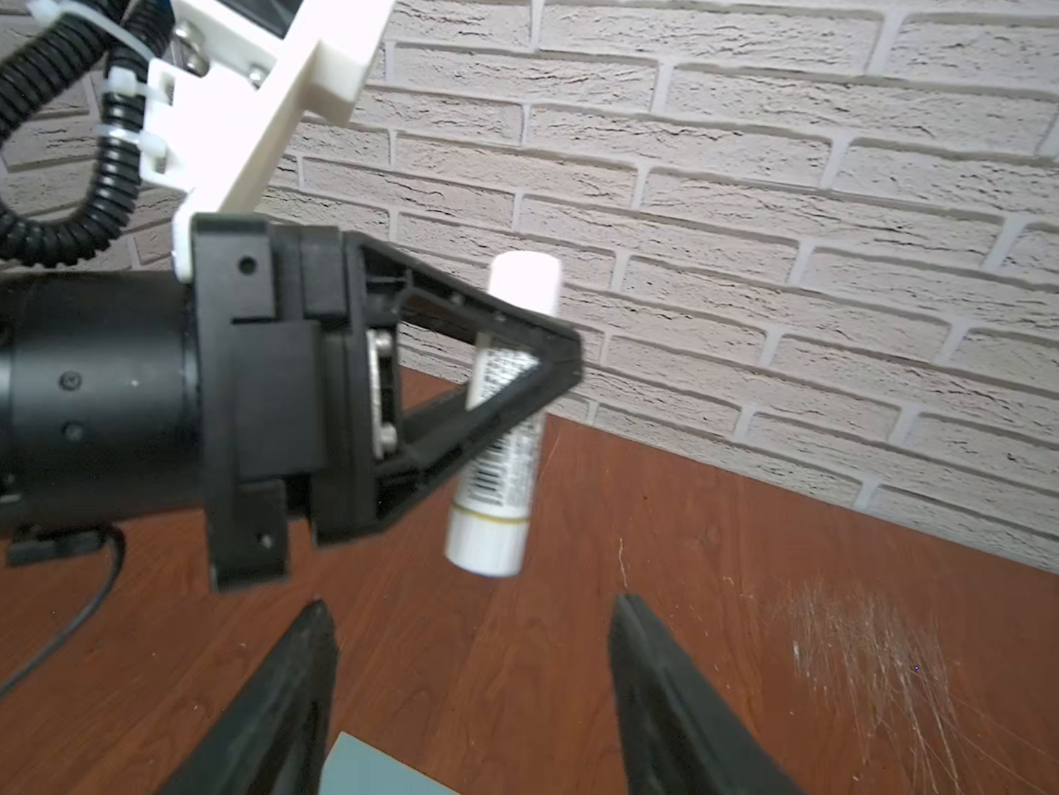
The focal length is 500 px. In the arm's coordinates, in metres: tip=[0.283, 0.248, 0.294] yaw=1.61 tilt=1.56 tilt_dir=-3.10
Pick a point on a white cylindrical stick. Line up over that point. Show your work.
White cylindrical stick: at (495, 491)
Spot straight below the gripper: below the image
Error right in the image: about 0.009 m
Error up in the image: about 0.053 m
Image right, in the arm's axes = (cos(yaw), sin(yaw)) = (cos(1.61), sin(1.61)) = (-0.039, 0.999)
Image up, in the arm's axes = (-sin(yaw), cos(yaw)) = (-0.999, -0.039)
Move = error right * image right + error up * image up = 0.009 * (-0.039, 0.999) + 0.053 * (-0.999, -0.039) = (-0.053, 0.007) m
Goal = tip + move = (0.283, 0.248) + (-0.053, 0.007) = (0.230, 0.255) m
Distance to move = sqrt((-0.053)^2 + 0.007^2) = 0.053 m
Lined up before the move (within 0.02 m)? 0.053 >= 0.02, so no
